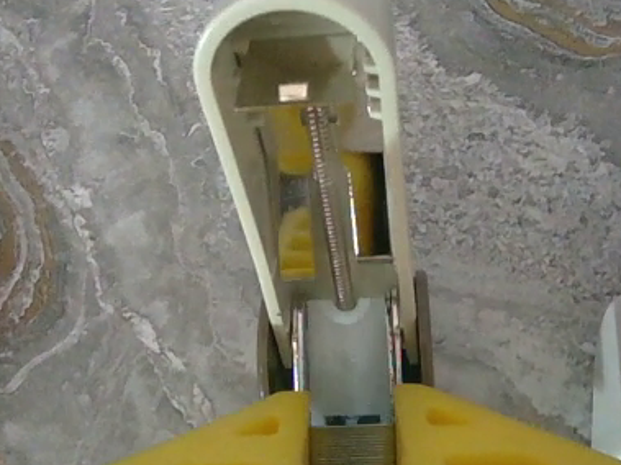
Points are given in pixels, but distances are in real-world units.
- the point at (590,251) ↔ the point at (300,85) distance: 8.0 cm
- viewer distance to the point at (300,85): 6.4 cm
- the point at (92,383) distance from lens: 13.1 cm
- distance between the point at (92,383) and the point at (90,462): 1.4 cm
- viewer distance to the point at (90,462): 12.7 cm
- estimated depth of the point at (4,457): 13.0 cm
- Distance (the point at (4,457), the point at (620,169)): 13.3 cm
